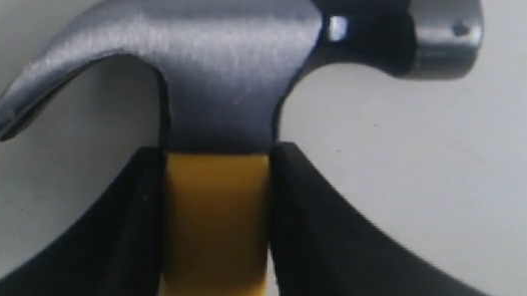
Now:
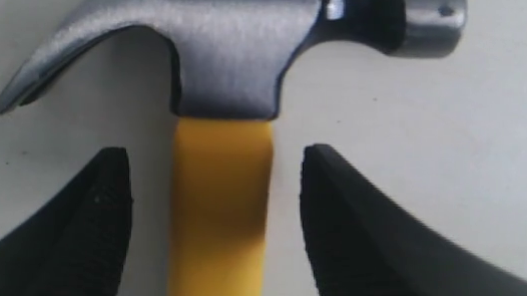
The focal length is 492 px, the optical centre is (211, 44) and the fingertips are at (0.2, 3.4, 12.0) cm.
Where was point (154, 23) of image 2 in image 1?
[139, 51]
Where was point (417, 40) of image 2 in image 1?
[429, 61]
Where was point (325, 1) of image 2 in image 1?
[326, 22]
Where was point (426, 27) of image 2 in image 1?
[439, 47]
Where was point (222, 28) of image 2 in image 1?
[213, 55]
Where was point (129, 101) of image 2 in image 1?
[116, 137]
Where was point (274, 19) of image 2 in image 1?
[269, 43]
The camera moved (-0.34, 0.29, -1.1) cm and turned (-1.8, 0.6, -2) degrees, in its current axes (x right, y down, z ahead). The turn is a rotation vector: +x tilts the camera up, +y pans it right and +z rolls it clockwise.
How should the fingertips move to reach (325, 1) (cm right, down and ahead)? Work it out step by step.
In image 1: (326, 22)
Lens distortion: small
Without the rotation = (326, 22) rotated by (1.8, -0.6, 2) degrees = (322, 10)
Parallax in y = 10 - 1 = 9 px, too small to triangulate
Estimated depth ~ 10.5 cm
Right of the camera = (x - centre x) * depth / focal length = (325 - 211) * 10.5 / 492 = 2.4 cm
Down from the camera = (y - centre y) * depth / focal length = (1 - 44) * 10.5 / 492 = -0.9 cm
From the fingertips = (right, down, depth) - fingertips = (2.4, -0.9, 10.5) - (0.2, 3.4, 12.0) = (2.2, -4.3, -1.5) cm
Between the fingers? no
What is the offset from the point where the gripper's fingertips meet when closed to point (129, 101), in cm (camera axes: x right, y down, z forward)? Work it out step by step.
In image 1: (116, 137)
Lens distortion: small
Without the rotation = (116, 137) rotated by (1.8, -0.6, 2) degrees = (108, 118)
Parallax in x = 108 - 129 = -21 px
Pixels from centre = 108 - 211 = -103 px
Depth = (focal length * move right - pixels from centre * move ahead) / parallax = (492 * (-0.34) - (-103) * (-1.1)) / (-21) = (-167.28 - 113.3) / (-21) = -280.58 / (-21) = 13.4 cm
Right of the camera = (x - centre x) * depth / focal length = (129 - 211) * 13.4 / 492 = -2.2 cm
Down from the camera = (y - centre y) * depth / focal length = (101 - 44) * 13.4 / 492 = 1.6 cm
From the fingertips = (right, down, depth) - fingertips = (-2.2, 1.6, 13.4) - (0.2, 3.4, 12.0) = (-2.4, -1.8, 1.4) cm
Between the fingers? no
